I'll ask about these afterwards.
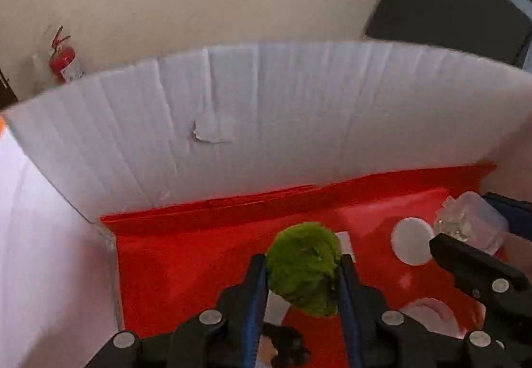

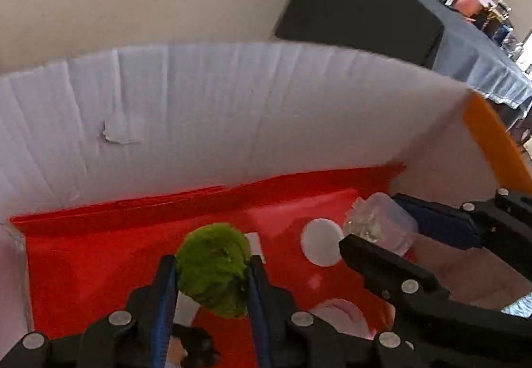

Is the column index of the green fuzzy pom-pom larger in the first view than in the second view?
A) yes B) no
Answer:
A)
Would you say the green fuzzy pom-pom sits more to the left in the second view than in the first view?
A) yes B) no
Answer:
A)
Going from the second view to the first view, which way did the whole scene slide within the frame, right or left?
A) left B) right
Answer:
B)
